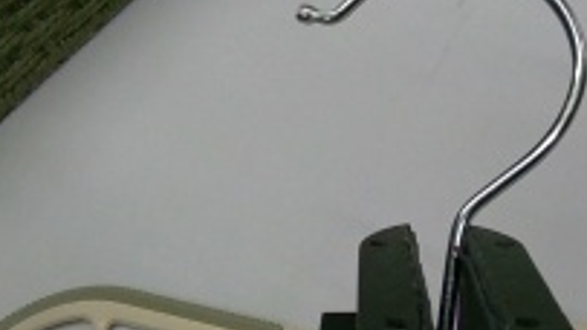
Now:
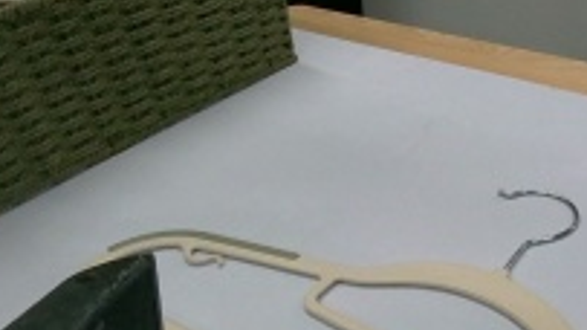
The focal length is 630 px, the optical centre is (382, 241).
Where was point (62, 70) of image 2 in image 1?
out of view
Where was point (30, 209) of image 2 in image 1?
out of view
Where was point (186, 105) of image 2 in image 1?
[76, 25]
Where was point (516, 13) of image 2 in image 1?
out of view
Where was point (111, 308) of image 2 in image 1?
on the gripper
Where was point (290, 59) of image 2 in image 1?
out of view
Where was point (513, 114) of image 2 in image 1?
out of view
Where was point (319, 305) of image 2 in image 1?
out of view
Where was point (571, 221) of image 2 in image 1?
out of view
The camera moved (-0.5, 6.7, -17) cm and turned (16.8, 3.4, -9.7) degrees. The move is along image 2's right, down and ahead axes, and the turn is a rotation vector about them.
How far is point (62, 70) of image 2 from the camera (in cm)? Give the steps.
In image 1: out of view, so can't triangulate
Depth ≈ 41.8 cm
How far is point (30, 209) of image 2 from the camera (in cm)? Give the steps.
In image 1: out of view, so can't triangulate
Depth ≈ 41.9 cm
